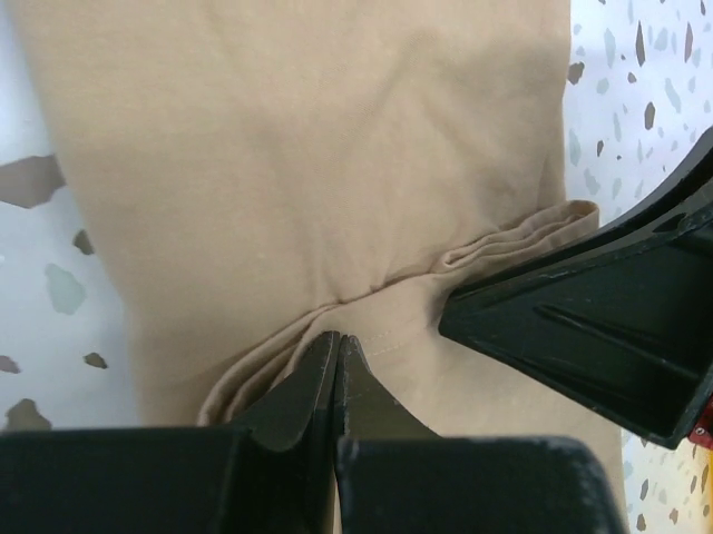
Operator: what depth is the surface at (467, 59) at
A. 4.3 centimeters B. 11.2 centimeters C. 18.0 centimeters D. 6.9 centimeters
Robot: C
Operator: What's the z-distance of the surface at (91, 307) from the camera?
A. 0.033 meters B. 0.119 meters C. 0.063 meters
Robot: B
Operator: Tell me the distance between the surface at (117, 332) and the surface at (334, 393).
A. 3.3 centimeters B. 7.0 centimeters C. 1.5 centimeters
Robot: B
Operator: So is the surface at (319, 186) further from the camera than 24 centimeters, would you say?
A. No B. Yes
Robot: A
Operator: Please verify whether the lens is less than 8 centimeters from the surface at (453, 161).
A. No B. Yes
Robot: A
